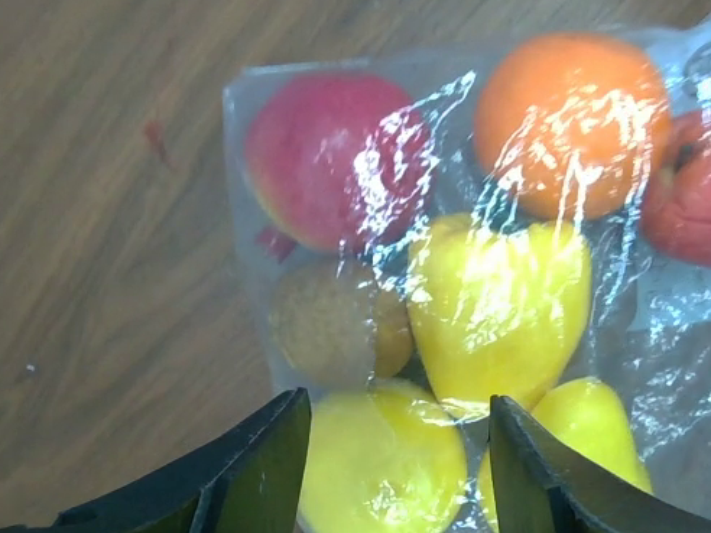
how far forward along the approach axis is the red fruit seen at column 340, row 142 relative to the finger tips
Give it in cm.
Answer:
Roughly 9.6 cm
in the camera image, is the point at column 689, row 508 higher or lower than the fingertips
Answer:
Lower
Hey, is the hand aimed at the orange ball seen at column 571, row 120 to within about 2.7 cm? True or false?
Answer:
False
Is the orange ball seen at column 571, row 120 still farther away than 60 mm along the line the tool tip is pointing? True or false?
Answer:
True
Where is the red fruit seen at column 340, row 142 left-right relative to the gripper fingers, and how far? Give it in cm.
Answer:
Left by 2.2 cm
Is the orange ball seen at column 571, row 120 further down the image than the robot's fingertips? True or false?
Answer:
False
